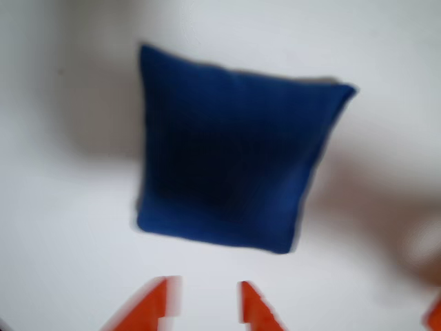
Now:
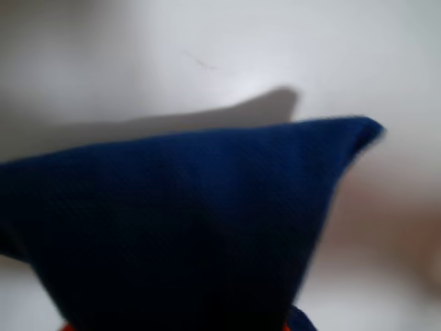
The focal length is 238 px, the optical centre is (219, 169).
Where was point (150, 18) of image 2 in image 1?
[287, 55]
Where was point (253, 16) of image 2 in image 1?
[336, 62]
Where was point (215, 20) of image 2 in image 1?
[316, 61]
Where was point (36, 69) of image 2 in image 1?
[233, 67]
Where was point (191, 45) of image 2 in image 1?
[301, 70]
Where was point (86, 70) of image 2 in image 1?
[252, 72]
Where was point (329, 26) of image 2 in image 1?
[375, 74]
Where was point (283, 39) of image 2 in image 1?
[348, 76]
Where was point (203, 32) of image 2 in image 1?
[309, 65]
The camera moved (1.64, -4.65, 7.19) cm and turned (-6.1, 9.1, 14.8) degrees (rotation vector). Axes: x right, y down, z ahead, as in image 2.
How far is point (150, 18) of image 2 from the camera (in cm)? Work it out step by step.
Same point in image 1: (287, 55)
Lens distortion: small
Corrected for the turn = (287, 55) rotated by (6.1, -9.1, -14.8) degrees = (215, 16)
Disparity in x = 215 - 150 = 65 px
Pixels from centre = 215 - 219 = -4 px
Depth = (focal length * move right - pixels from centre * move ahead) / disparity = (238 * 1.64 - (-4) * 7.19) / 65 = (390.32 - (-28.76)) / 65 = 419.08 / 65 = 6.4 cm
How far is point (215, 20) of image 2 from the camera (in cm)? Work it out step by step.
Same point in image 1: (316, 61)
Lens distortion: small
Corrected for the turn = (316, 61) rotated by (6.1, -9.1, -14.8) degrees = (245, 17)
Disparity in x = 245 - 215 = 30 px
Pixels from centre = 245 - 219 = 26 px
Depth = (focal length * move right - pixels from centre * move ahead) / disparity = (238 * 1.64 - 26 * 7.19) / 30 = (390.32 - 186.94) / 30 = 203.38 / 30 = 6.8 cm
